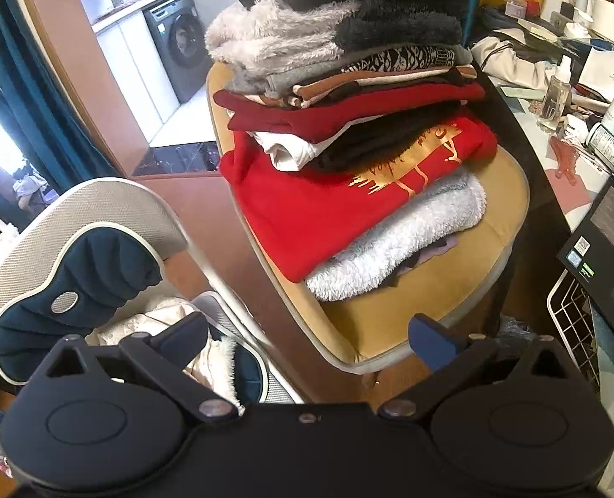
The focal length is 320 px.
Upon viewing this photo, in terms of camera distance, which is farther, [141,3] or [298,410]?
[141,3]

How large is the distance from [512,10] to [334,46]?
25.53 inches

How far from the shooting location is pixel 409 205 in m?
0.485

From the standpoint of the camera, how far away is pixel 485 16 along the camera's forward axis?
582mm

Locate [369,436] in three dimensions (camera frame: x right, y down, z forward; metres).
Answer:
(0.012, 0.036, 0.052)

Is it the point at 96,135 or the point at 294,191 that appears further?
the point at 96,135

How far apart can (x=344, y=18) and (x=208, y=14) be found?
2.338m

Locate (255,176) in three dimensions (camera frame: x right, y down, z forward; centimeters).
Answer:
(-8.1, -11.2, 47.9)

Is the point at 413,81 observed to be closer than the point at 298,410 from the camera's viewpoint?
No

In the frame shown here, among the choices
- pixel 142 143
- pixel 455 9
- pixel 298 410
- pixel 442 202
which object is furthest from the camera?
pixel 142 143

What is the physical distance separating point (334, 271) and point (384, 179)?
6.03 inches

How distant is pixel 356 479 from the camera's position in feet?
0.138

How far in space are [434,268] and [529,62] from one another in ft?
1.654

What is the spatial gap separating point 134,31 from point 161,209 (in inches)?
70.90

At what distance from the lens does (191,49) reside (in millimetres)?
1912

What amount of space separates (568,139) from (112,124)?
192.2 cm

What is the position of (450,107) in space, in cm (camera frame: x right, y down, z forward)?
(23.3, -23.0, 43.9)

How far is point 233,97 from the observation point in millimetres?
441

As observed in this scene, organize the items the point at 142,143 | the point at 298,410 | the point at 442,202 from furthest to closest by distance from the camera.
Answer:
the point at 142,143 > the point at 442,202 > the point at 298,410

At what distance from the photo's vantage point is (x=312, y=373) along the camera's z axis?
92.8cm

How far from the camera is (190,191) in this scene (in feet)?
4.904

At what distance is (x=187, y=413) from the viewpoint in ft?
0.193

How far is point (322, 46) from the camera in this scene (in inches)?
12.37
